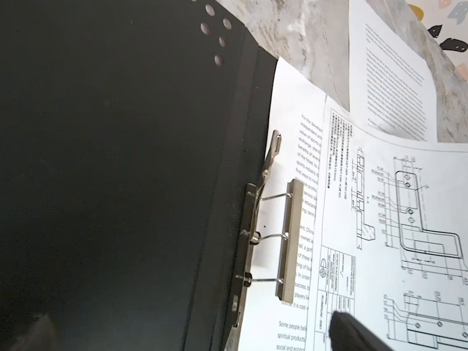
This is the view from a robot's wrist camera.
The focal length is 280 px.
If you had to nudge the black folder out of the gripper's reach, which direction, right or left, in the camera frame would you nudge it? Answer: left
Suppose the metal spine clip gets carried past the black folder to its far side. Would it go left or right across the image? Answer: left
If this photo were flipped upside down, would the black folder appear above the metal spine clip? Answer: no
